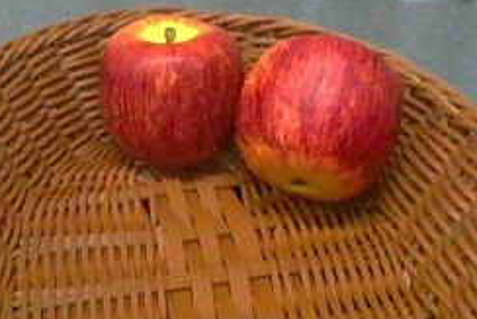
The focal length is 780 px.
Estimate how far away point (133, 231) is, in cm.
33.7
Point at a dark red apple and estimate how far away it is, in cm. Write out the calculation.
Pixel: (171, 71)
Endpoints: (172, 18), (172, 167)
Apparent size = 167 − 18 = 149 px
Physical size ≈ 6.9 cm
Depth = focal length × physical size ÷ apparent size = 780 × 6.9 ÷ 149 = 36.1 cm
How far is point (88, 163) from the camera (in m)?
0.384
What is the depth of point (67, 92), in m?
0.394
